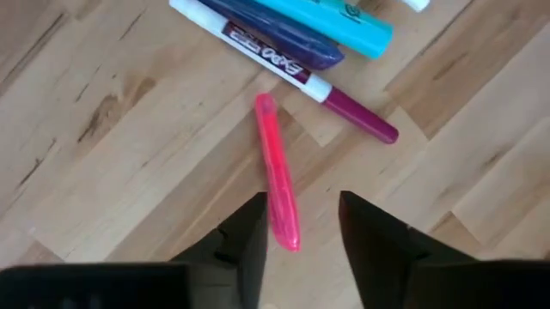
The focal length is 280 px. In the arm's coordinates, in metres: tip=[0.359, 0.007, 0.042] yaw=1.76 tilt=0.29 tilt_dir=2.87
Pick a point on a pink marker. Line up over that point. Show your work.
Pink marker: pixel (281, 200)
Where the gripper would land: (287, 179)
Error right in the image ≈ -0.003 m
Error up in the image ≈ -0.012 m
Image right, in the arm's axes = (cos(yaw), sin(yaw)) = (cos(1.76), sin(1.76)) = (-0.188, 0.982)
Image up, in the arm's axes = (-sin(yaw), cos(yaw)) = (-0.982, -0.188)
Move = error right × image right + error up × image up = -0.003 × (-0.188, 0.982) + (-0.012) × (-0.982, -0.188) = (0.012, -0.001) m
Target = tip + move = (0.359, 0.007) + (0.012, -0.001) = (0.371, 0.006) m
Distance to move = √(0.012² + (-0.001)²) = 0.012 m
Lined up before the move (within 0.02 m)? 0.012 < 0.02, so yes
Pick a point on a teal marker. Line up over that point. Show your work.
Teal marker: pixel (331, 16)
Where the gripper would land: (287, 179)
Error right in the image ≈ 0.019 m
Error up in the image ≈ 0.083 m
Image right, in the arm's axes = (cos(yaw), sin(yaw)) = (cos(1.76), sin(1.76)) = (-0.188, 0.982)
Image up, in the arm's axes = (-sin(yaw), cos(yaw)) = (-0.982, -0.188)
Move = error right × image right + error up × image up = 0.019 × (-0.188, 0.982) + 0.083 × (-0.982, -0.188) = (-0.085, 0.003) m
Target = tip + move = (0.359, 0.007) + (-0.085, 0.003) = (0.274, 0.010) m
Distance to move = √((-0.085)² + 0.003²) = 0.085 m
Lined up before the move (within 0.02 m)? 0.085 ≥ 0.02, so no
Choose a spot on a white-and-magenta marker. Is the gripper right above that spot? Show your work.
White-and-magenta marker: pixel (323, 93)
Where the gripper would land: (287, 179)
Error right in the image ≈ 0.018 m
Error up in the image ≈ 0.047 m
Image right, in the arm's axes = (cos(yaw), sin(yaw)) = (cos(1.76), sin(1.76)) = (-0.188, 0.982)
Image up, in the arm's axes = (-sin(yaw), cos(yaw)) = (-0.982, -0.188)
Move = error right × image right + error up × image up = 0.018 × (-0.188, 0.982) + 0.047 × (-0.982, -0.188) = (-0.050, 0.009) m
Target = tip + move = (0.359, 0.007) + (-0.050, 0.009) = (0.309, 0.016) m
Distance to move = √((-0.050)² + 0.009²) = 0.051 m
Lined up (within 0.02 m)? 0.051 ≥ 0.02, so no
